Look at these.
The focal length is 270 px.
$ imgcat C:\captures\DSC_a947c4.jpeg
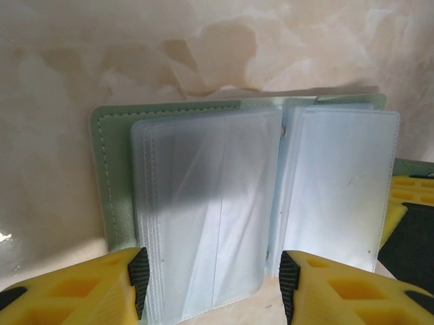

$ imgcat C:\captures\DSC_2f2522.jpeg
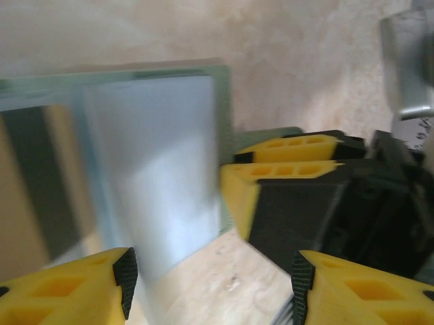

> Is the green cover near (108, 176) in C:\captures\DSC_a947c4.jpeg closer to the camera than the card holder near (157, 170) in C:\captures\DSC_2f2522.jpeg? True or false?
True
